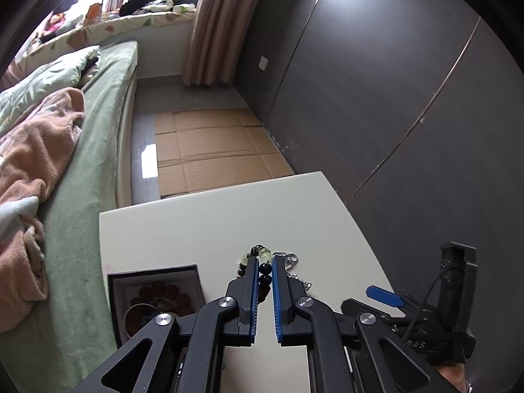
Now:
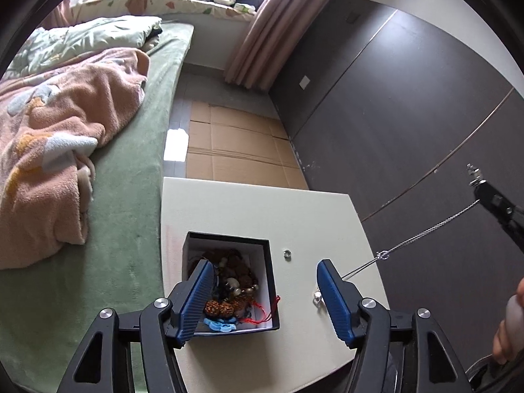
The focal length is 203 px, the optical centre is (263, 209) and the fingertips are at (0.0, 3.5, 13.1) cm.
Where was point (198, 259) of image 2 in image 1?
[135, 297]
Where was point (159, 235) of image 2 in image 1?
[102, 277]
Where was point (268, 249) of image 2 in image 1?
[198, 275]
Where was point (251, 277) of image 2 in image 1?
[192, 306]
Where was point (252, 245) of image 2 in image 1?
[183, 272]
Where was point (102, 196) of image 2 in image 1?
[52, 249]
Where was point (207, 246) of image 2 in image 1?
[140, 281]
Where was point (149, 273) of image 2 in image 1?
[101, 316]
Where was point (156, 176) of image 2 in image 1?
[95, 213]
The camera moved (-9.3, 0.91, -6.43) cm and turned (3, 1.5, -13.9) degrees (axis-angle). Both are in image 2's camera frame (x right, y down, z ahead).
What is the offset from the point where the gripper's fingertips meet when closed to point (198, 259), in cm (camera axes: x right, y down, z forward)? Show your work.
In image 1: (135, 297)
Lens distortion: too large to triangulate
Depth by eye ≈ 24.6 cm
Right of the camera ≈ -8.4 cm
Down from the camera ≈ 6.4 cm
Offset = (right, down, depth) − fingertips = (-8.4, 6.4, 24.6) − (0.0, 3.5, 13.1) = (-8.4, 2.9, 11.5) cm
Between the fingers? no
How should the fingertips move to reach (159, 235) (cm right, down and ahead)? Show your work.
In image 1: (102, 277)
Lens distortion: too large to triangulate
Depth by eye ≈ 25.4 cm
Right of the camera ≈ -14.4 cm
Down from the camera ≈ 3.6 cm
Offset = (right, down, depth) − fingertips = (-14.4, 3.6, 25.4) − (0.0, 3.5, 13.1) = (-14.4, 0.1, 12.3) cm
Between the fingers? no
